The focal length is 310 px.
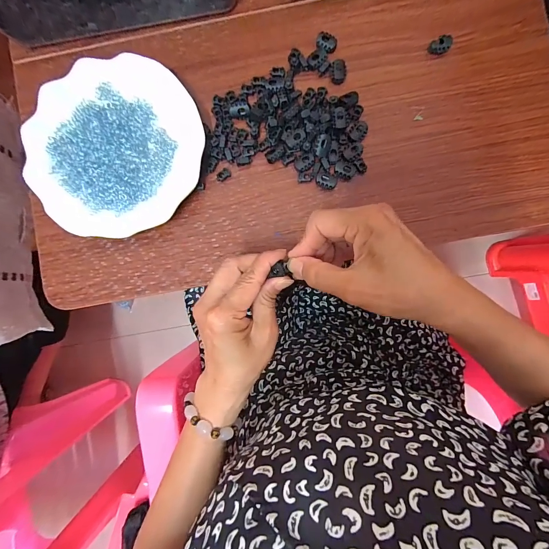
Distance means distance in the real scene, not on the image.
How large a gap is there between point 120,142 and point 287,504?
1.155 feet

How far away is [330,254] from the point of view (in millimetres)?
264

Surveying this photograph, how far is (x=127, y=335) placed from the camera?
0.818 metres

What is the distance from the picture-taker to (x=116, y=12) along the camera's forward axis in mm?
317

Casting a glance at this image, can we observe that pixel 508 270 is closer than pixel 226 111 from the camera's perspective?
No

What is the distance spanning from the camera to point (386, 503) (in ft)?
0.556

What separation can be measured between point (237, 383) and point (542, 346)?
243mm

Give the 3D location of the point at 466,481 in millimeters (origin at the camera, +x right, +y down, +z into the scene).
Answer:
(106, 114, 168)

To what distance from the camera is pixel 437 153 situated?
12.71 inches

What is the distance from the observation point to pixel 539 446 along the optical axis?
0.213m

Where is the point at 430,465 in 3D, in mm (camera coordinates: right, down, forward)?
(91, 112, 179)

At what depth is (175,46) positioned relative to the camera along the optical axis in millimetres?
346

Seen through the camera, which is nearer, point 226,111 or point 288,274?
point 288,274

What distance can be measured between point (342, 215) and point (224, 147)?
0.176 metres

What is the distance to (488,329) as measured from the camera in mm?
224

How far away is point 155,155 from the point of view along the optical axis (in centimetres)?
32.3

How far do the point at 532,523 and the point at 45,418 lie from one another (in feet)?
2.562

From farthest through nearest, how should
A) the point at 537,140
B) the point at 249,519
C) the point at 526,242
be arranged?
1. the point at 526,242
2. the point at 537,140
3. the point at 249,519

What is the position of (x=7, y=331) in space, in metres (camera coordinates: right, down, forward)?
(-0.359, 0.076, 0.410)

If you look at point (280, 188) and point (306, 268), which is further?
point (280, 188)

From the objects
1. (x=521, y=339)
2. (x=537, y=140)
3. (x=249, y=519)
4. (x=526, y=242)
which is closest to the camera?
(x=249, y=519)

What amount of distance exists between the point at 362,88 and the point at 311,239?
206 millimetres

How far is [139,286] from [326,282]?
214 mm
